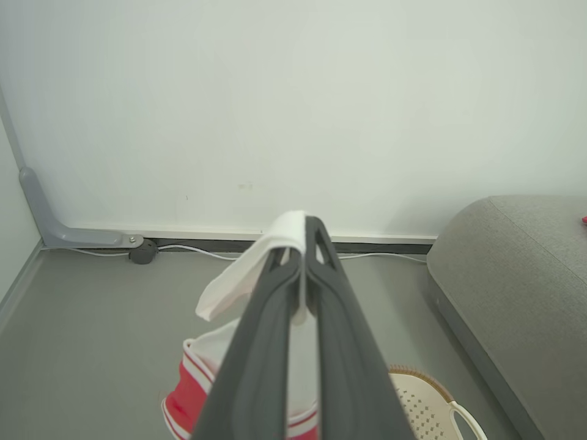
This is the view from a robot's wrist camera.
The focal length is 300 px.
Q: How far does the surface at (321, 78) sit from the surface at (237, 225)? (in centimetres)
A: The distance is about 35.4 cm.
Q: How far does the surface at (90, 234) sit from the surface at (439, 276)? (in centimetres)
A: The distance is about 71.7 cm.
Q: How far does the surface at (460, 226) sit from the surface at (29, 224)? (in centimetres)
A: The distance is about 80.4 cm.
